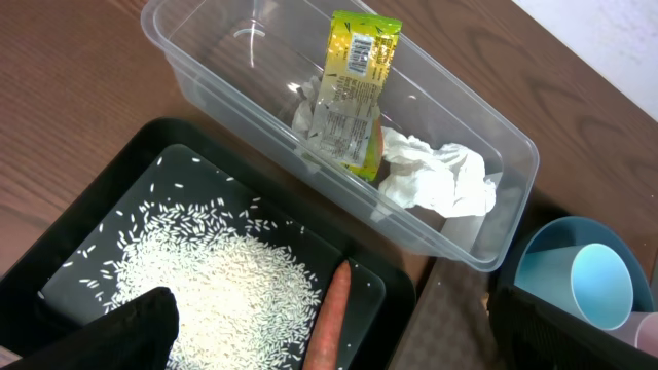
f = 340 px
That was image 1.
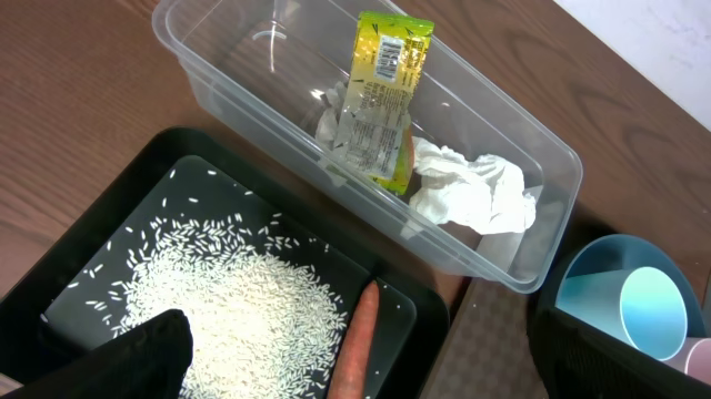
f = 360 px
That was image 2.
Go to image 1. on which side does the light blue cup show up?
right

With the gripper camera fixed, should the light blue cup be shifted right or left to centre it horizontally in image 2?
left

